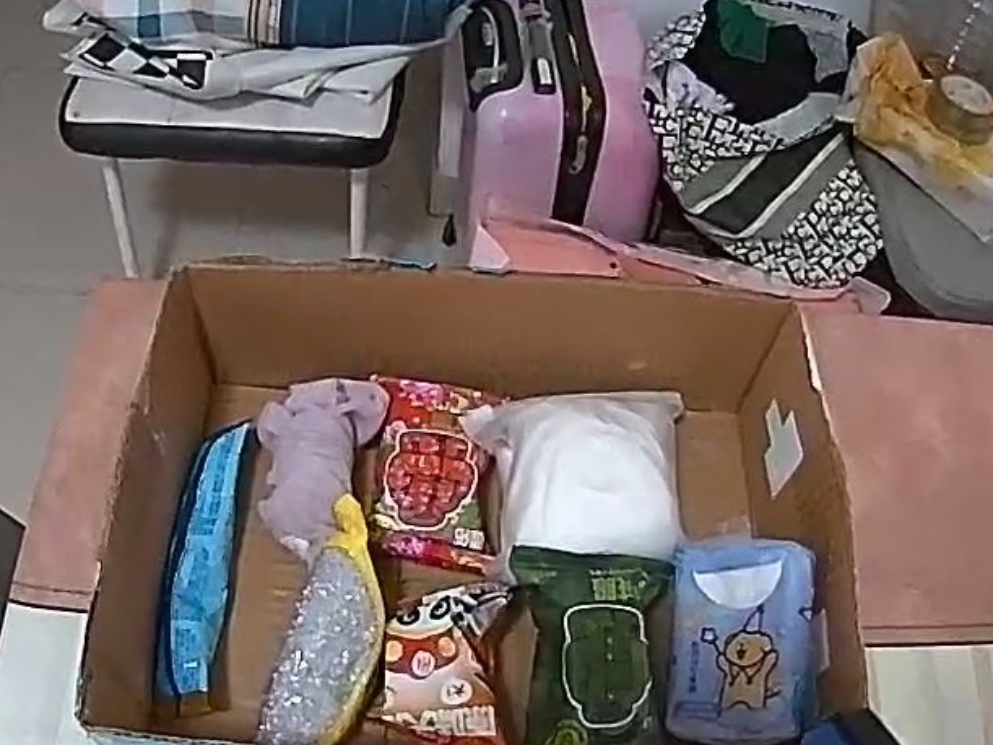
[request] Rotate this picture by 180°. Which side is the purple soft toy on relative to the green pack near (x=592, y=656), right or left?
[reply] right
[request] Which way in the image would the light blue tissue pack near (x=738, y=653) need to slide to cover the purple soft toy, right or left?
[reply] left
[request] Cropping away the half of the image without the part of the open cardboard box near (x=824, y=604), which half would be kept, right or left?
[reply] right
